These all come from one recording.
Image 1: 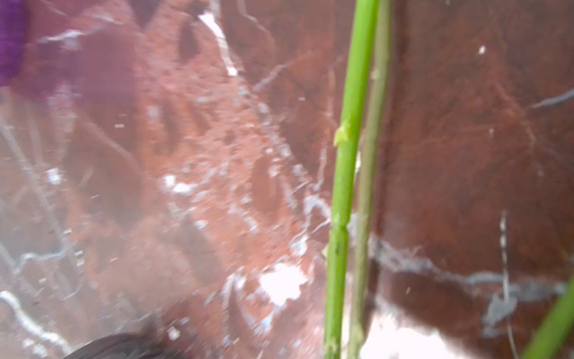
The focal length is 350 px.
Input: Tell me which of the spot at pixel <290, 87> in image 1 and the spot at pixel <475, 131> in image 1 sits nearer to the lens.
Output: the spot at pixel <475, 131> in image 1
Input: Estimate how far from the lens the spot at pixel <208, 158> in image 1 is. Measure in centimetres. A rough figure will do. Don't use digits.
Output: fifteen centimetres
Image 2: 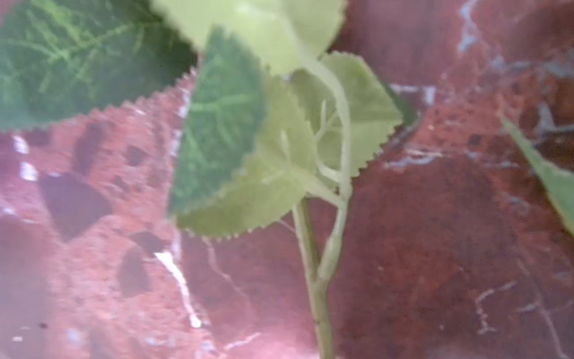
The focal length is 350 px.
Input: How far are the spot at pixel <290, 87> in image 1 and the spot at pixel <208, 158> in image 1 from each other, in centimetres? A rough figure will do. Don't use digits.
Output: five centimetres
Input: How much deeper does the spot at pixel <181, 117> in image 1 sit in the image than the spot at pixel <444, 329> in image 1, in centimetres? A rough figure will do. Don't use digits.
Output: six centimetres
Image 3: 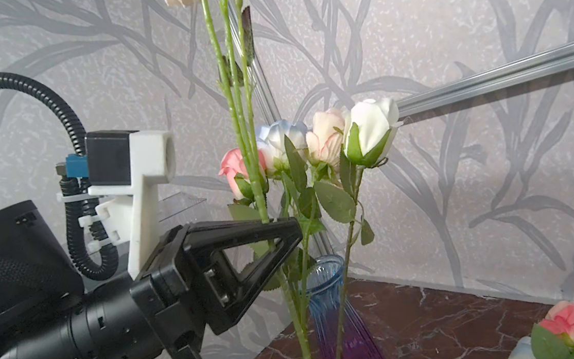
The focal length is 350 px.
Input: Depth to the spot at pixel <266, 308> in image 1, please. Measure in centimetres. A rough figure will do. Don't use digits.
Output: fourteen centimetres
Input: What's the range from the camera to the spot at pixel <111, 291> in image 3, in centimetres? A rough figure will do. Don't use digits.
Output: twenty-four centimetres
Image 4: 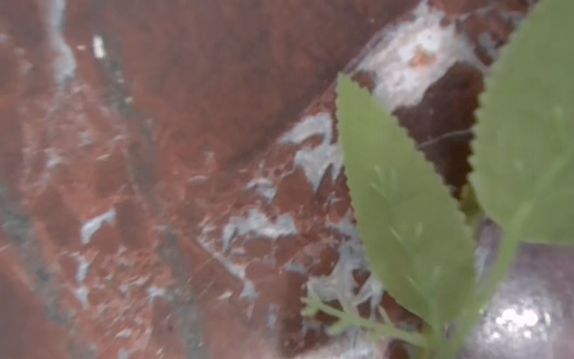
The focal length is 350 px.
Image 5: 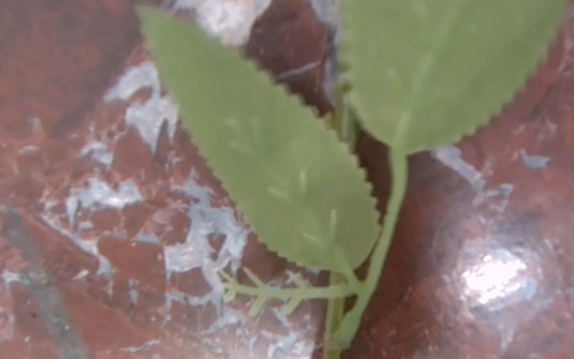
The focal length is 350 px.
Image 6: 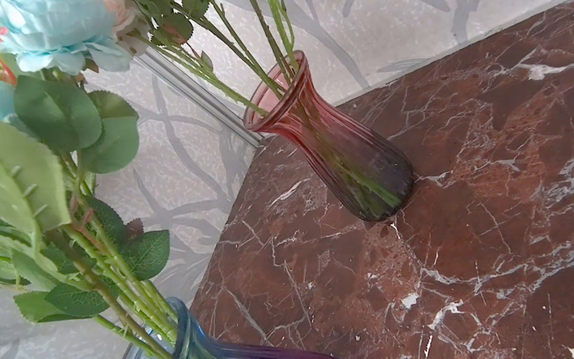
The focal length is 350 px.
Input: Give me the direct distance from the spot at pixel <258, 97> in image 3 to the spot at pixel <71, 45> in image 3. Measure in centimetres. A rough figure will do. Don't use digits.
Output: forty-one centimetres
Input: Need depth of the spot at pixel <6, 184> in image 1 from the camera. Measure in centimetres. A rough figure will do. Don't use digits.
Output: twenty-seven centimetres
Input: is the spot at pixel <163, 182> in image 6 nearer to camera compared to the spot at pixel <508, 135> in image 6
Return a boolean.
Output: false
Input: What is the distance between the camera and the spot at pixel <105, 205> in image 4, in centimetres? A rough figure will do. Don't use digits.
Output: eleven centimetres
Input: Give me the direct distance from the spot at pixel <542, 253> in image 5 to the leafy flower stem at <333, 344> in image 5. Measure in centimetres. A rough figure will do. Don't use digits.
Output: six centimetres
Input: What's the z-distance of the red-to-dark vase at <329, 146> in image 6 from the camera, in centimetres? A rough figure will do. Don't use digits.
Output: forty centimetres
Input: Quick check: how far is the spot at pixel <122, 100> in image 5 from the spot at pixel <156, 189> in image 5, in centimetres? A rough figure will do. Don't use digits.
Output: two centimetres
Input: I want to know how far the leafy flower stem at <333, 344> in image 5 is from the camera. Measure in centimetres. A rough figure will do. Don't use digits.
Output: nine centimetres
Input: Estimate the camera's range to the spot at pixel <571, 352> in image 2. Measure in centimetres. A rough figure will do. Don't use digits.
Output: eight centimetres
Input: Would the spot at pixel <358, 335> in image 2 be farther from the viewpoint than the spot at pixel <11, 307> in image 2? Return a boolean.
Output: false
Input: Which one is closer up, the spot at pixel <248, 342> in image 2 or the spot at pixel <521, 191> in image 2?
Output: the spot at pixel <521, 191> in image 2
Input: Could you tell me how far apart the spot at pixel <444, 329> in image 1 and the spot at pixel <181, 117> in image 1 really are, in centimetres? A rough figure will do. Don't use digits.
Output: thirteen centimetres
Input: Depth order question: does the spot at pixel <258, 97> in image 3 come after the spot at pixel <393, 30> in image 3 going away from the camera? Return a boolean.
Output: true
